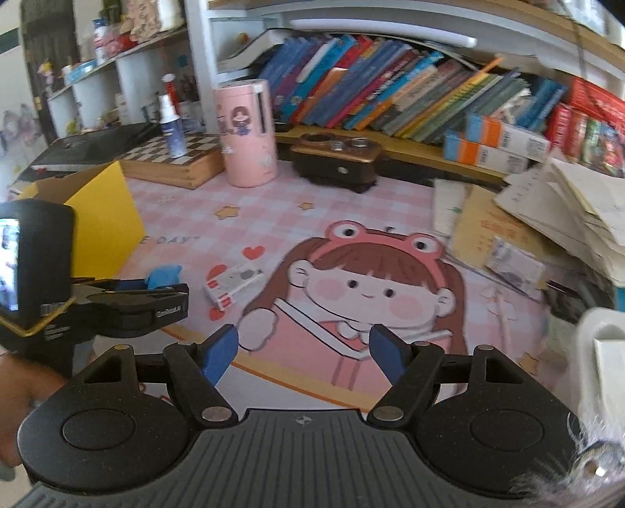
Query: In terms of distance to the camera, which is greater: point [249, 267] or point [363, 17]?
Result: Point [363, 17]
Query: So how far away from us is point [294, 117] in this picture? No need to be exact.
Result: 535 mm
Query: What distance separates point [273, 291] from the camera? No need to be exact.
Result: 278 mm
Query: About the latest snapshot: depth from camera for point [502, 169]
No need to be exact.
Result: 366 mm
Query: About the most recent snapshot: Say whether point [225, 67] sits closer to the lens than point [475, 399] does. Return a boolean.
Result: False
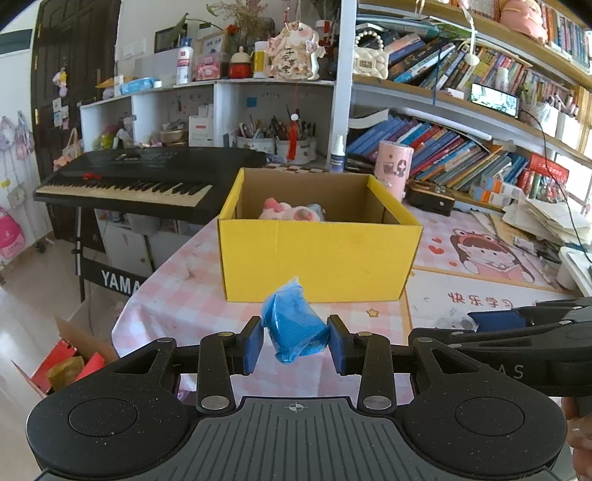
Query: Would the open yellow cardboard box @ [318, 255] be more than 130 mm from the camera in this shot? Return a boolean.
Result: True
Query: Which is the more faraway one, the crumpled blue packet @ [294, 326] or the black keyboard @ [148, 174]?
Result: The black keyboard
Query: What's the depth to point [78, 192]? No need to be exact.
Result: 646 mm
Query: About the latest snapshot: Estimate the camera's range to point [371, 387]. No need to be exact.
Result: 66 mm
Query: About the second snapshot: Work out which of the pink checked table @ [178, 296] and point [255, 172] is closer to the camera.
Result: The pink checked table @ [178, 296]
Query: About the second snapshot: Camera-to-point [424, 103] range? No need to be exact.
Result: 742 mm
